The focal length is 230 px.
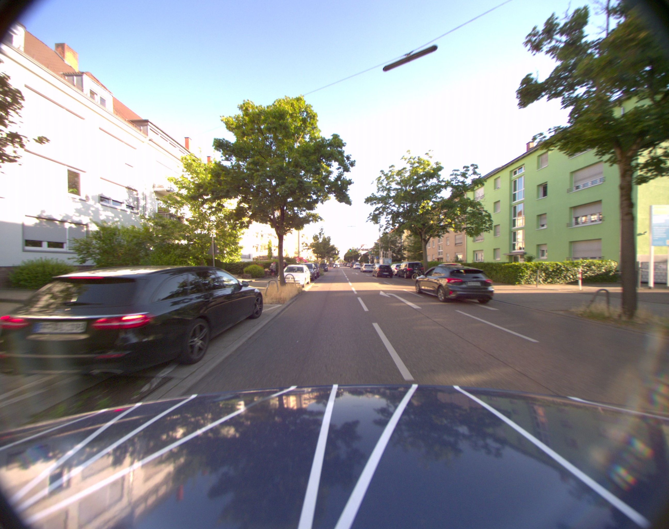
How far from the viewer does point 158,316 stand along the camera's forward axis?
10.00ft

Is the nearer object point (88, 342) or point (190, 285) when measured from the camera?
point (88, 342)

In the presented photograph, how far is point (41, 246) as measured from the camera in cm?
1148

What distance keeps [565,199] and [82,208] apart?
1312 inches

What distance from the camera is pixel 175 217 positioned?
61.5 feet

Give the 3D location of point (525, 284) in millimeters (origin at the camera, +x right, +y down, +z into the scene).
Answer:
(11949, 1104, 14832)

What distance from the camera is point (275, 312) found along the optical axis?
8072 mm

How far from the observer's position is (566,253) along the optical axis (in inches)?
747

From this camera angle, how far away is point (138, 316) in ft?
9.34

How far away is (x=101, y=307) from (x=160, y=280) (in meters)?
0.78

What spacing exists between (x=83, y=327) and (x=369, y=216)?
2225 cm

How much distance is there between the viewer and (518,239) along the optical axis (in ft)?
80.2

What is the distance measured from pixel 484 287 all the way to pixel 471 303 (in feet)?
2.18

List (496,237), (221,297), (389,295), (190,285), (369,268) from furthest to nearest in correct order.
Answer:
1. (369,268)
2. (496,237)
3. (389,295)
4. (221,297)
5. (190,285)

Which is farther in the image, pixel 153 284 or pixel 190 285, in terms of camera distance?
pixel 190 285

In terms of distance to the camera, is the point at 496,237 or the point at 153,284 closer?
the point at 153,284

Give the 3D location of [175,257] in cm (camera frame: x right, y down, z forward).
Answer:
(-1045, -65, 1533)

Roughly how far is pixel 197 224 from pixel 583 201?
91.7ft

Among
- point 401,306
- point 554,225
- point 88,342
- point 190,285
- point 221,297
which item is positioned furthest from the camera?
point 554,225

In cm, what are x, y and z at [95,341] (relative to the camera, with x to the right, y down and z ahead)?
(-254, 79, 249)

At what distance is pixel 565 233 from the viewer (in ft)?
62.3

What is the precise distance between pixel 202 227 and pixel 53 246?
706cm

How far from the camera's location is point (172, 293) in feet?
11.5
